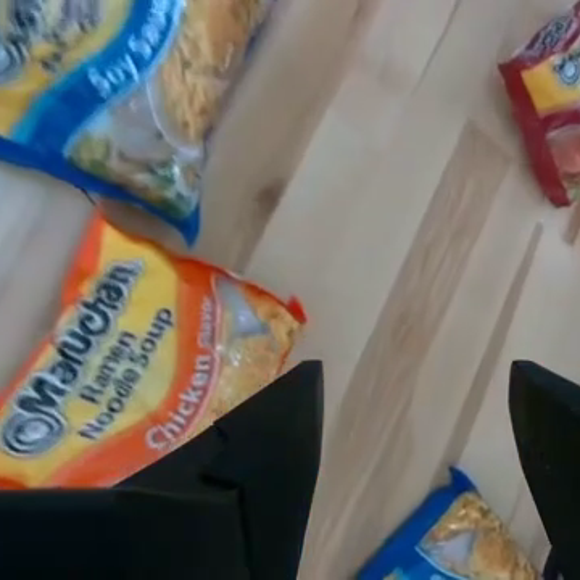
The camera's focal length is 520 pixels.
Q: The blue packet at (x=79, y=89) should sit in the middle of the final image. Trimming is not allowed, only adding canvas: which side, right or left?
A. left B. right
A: A
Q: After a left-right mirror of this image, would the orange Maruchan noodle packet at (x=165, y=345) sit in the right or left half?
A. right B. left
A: A
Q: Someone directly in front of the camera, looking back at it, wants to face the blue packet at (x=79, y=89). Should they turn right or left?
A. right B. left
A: A
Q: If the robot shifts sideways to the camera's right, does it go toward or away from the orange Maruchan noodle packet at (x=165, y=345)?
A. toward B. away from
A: B
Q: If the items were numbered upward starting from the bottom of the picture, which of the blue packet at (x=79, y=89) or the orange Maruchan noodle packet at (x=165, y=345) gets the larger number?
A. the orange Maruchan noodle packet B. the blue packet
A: B
